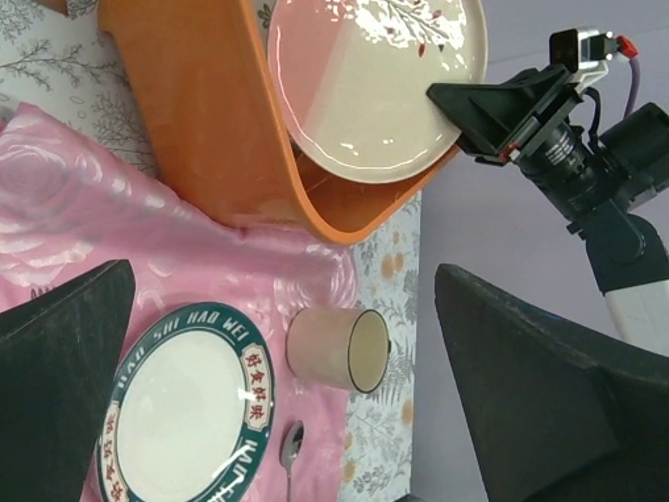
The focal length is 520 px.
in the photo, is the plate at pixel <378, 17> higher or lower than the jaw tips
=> higher
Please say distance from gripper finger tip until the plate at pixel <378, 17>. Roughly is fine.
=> around 13 inches
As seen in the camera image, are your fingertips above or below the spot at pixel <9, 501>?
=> above
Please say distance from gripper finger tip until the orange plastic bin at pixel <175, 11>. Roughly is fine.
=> around 10 inches
